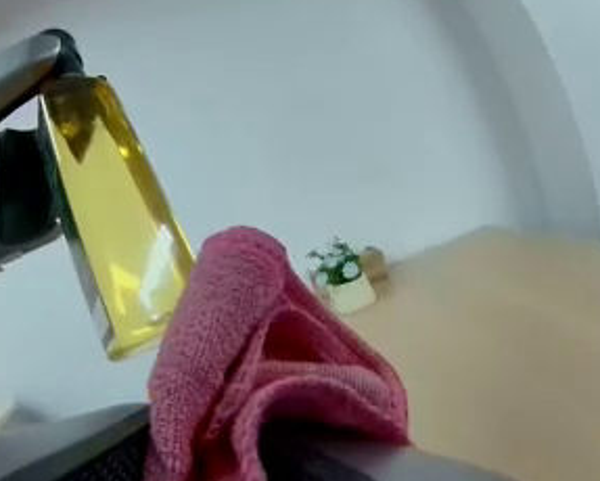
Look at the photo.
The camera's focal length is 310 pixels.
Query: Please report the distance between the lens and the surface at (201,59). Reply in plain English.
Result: Roughly 0.947 m from the viewpoint.
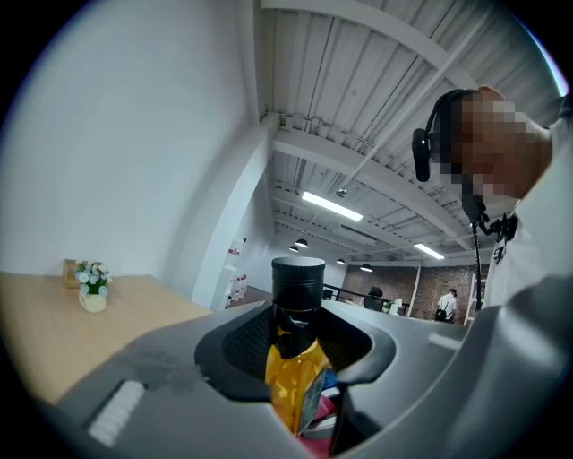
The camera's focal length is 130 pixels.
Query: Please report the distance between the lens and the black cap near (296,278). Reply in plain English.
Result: Roughly 0.078 m from the viewpoint.
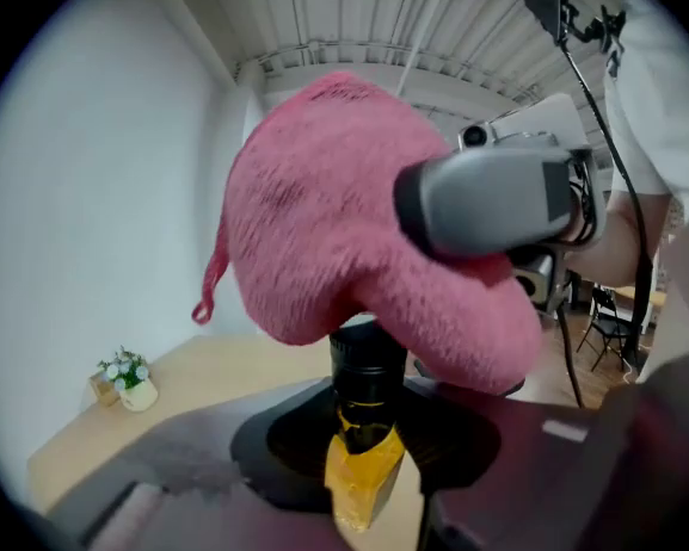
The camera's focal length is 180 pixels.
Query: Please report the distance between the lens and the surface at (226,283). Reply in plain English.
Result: Roughly 1.078 m from the viewpoint.
